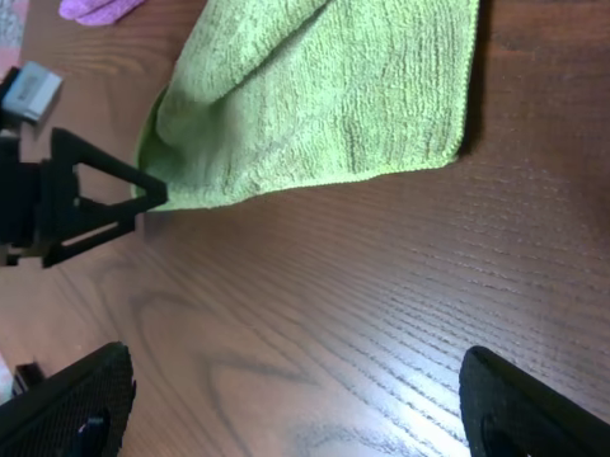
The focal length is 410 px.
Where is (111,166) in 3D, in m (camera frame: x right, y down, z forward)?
(-0.124, -0.039, 0.258)

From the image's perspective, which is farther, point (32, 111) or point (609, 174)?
point (32, 111)

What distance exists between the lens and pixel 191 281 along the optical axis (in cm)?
31.3

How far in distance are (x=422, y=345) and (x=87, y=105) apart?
1.552 ft

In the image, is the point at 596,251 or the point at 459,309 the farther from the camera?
the point at 459,309

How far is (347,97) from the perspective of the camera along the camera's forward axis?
0.22m

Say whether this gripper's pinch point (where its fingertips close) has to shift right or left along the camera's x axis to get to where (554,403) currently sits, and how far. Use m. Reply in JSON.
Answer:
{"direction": "right", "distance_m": 0.044}

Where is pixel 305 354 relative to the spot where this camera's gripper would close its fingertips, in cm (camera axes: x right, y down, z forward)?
(0.3, 3.8, 14.0)

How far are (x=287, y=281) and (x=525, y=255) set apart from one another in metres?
0.13

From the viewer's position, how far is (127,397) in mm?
93

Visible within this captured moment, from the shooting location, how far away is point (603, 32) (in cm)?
15.6

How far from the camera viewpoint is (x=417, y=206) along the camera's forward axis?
199 millimetres

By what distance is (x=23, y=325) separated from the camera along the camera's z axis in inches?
22.42

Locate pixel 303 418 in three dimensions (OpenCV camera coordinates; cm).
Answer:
(-0.1, 10.7, 23.2)

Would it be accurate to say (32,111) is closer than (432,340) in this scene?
No

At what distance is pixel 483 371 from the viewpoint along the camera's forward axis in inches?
3.32

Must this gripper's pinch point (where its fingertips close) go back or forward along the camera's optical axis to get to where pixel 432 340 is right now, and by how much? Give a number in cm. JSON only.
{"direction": "forward", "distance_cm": 9.3}

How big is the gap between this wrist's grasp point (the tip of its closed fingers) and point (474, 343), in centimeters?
11.2

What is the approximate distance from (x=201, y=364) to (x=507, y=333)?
8.28 inches

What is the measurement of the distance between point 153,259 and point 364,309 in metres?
0.21

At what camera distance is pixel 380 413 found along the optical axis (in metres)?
0.20

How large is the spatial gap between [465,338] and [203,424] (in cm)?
20.2

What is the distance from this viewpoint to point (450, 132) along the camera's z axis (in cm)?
18.7

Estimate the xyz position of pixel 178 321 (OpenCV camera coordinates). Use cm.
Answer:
(-9.9, 7.3, 32.0)

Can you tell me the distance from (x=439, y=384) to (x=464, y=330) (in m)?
0.03

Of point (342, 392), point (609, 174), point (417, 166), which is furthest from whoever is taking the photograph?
point (342, 392)

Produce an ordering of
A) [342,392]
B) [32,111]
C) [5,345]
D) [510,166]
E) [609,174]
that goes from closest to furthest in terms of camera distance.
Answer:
[609,174] < [510,166] < [342,392] < [32,111] < [5,345]
